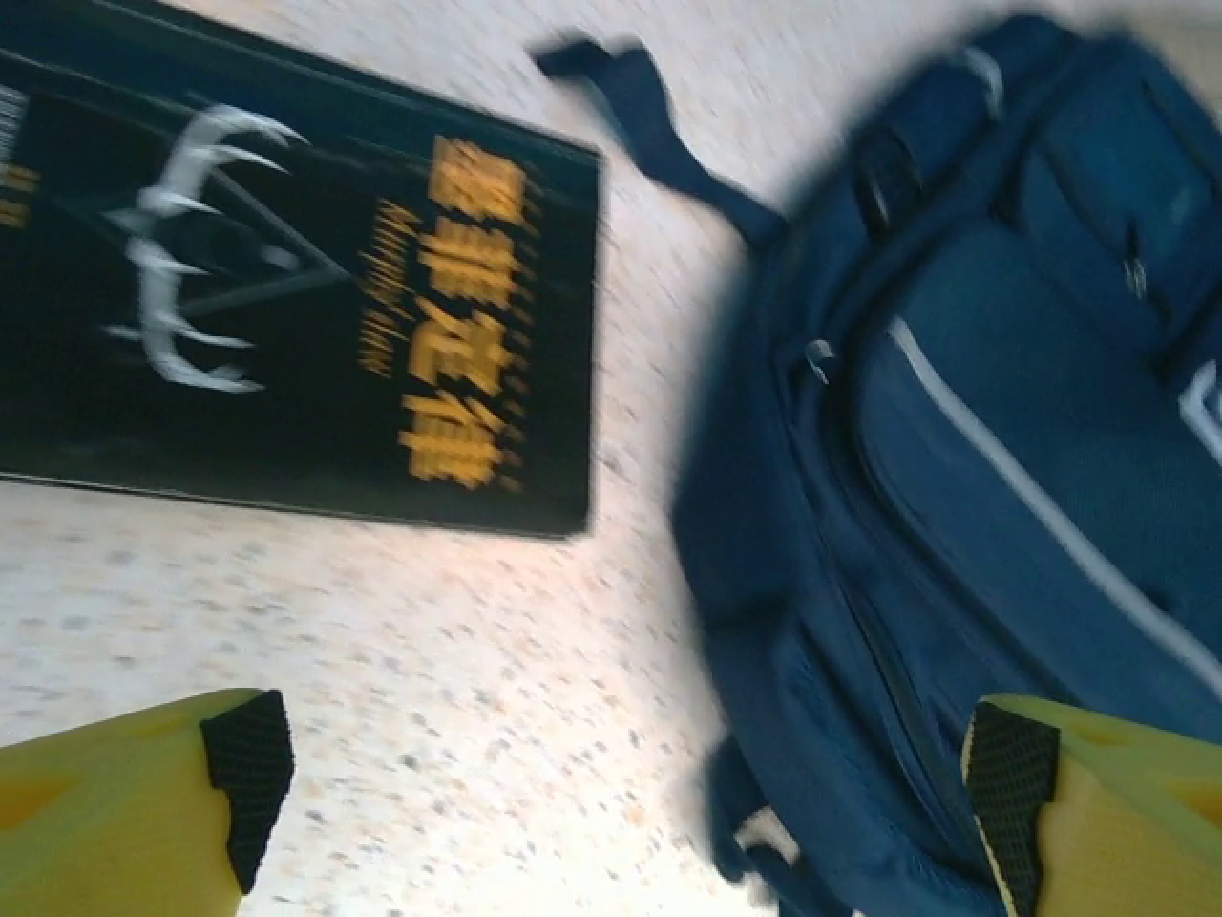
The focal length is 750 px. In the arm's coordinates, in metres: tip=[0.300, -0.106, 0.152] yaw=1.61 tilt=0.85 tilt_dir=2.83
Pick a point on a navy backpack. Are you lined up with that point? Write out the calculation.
Navy backpack: pixel (948, 501)
Where the gripper would land if lowered vertically: (447, 721)
Gap right in the image ≈ 0.172 m
Gap up in the image ≈ 0.075 m
Image right, in the arm's axes = (cos(yaw), sin(yaw)) = (cos(1.61), sin(1.61)) = (-0.039, 0.999)
Image up, in the arm's axes = (-sin(yaw), cos(yaw)) = (-0.999, -0.039)
Move = gap right · image right + gap up · image up = 0.172 · (-0.039, 0.999) + 0.075 · (-0.999, -0.039) = (-0.082, 0.169) m
Target = tip + move = (0.300, -0.106) + (-0.082, 0.169) = (0.218, 0.063) m
Length of the move = √((-0.082)² + 0.169²) = 0.188 m
Lined up (within 0.02 m)? 0.188 ≥ 0.02, so no
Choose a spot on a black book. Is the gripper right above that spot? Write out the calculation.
Black book: pixel (298, 277)
Where the gripper would land if lowered vertically: (447, 721)
Gap right in the image ≈ -0.056 m
Gap up in the image ≈ 0.125 m
Image right, in the arm's axes = (cos(yaw), sin(yaw)) = (cos(1.61), sin(1.61)) = (-0.039, 0.999)
Image up, in the arm's axes = (-sin(yaw), cos(yaw)) = (-0.999, -0.039)
Move = gap right · image right + gap up · image up = -0.056 · (-0.039, 0.999) + 0.125 · (-0.999, -0.039) = (-0.123, -0.061) m
Target = tip + move = (0.300, -0.106) + (-0.123, -0.061) = (0.177, -0.167) m
Length of the move = √((-0.123)² + (-0.061)²) = 0.137 m
Lined up (within 0.02 m)? 0.137 ≥ 0.02, so no
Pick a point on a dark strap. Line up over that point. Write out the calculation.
Dark strap: pixel (625, 77)
Where the gripper would land if lowered vertically: (447, 721)
Gap right in the image ≈ 0.052 m
Gap up in the image ≈ 0.244 m
Image right, in the arm's axes = (cos(yaw), sin(yaw)) = (cos(1.61), sin(1.61)) = (-0.039, 0.999)
Image up, in the arm's axes = (-sin(yaw), cos(yaw)) = (-0.999, -0.039)
Move = gap right · image right + gap up · image up = 0.052 · (-0.039, 0.999) + 0.244 · (-0.999, -0.039) = (-0.246, 0.042) m
Target = tip + move = (0.300, -0.106) + (-0.246, 0.042) = (0.054, -0.064) m
Length of the move = √((-0.246)² + 0.042²) = 0.250 m
Already lined up (within 0.02 m)? 0.250 ≥ 0.02, so no
